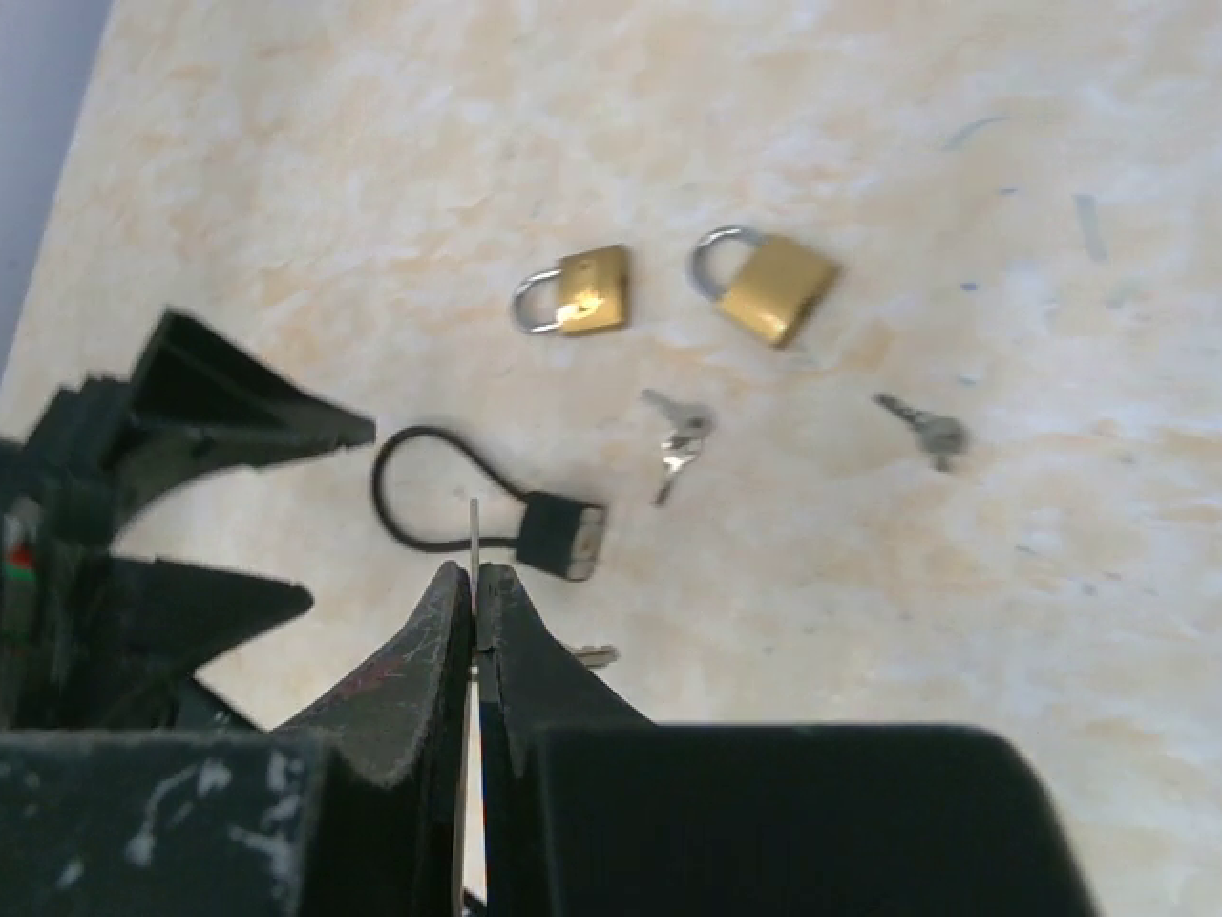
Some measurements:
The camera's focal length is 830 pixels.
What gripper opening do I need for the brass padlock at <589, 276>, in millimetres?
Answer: about 36 millimetres
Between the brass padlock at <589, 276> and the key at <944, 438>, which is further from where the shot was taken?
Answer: the brass padlock
